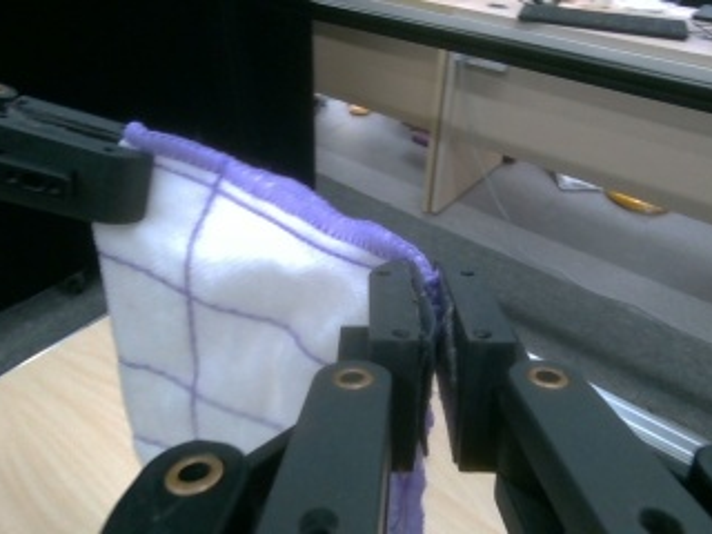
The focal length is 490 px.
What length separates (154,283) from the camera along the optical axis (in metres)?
0.16

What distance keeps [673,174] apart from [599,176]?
18.2 cm

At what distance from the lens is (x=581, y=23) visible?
1.17 meters

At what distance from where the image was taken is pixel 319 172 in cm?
206.2

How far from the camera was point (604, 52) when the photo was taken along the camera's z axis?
0.85 meters

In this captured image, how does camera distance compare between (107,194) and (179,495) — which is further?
(107,194)

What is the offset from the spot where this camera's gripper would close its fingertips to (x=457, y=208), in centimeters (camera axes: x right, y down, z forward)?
(37.8, -23.3, 173.9)

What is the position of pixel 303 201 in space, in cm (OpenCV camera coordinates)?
(-1.4, -1.8, 13.1)

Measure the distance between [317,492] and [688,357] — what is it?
1.58m

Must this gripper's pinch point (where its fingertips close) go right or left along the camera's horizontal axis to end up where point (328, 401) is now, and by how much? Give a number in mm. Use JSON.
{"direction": "left", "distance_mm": 17}

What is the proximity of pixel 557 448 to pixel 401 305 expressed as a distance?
3.7 centimetres

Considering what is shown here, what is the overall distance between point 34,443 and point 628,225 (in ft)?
6.25

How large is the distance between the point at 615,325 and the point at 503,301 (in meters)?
0.33

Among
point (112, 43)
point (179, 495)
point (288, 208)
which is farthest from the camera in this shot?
point (112, 43)

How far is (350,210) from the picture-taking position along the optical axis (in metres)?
1.85

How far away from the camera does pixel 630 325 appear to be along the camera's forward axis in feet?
4.57

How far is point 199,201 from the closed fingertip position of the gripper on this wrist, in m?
0.08

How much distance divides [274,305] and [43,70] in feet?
3.78

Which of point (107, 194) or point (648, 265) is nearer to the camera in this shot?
point (107, 194)

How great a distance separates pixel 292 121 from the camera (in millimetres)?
1357

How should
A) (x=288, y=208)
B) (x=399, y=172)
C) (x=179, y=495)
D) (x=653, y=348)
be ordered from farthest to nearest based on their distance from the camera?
(x=399, y=172)
(x=653, y=348)
(x=288, y=208)
(x=179, y=495)

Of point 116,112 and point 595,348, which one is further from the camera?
point 595,348

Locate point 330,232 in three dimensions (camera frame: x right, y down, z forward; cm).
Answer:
(-0.6, -0.9, 12.4)

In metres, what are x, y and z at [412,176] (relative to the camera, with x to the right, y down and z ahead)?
(0.241, -0.379, 2.032)

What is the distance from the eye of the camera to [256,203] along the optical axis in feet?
0.45

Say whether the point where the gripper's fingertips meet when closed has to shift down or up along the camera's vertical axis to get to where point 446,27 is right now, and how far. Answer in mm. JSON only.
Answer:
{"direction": "up", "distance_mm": 501}

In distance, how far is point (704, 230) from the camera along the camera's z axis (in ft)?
5.79
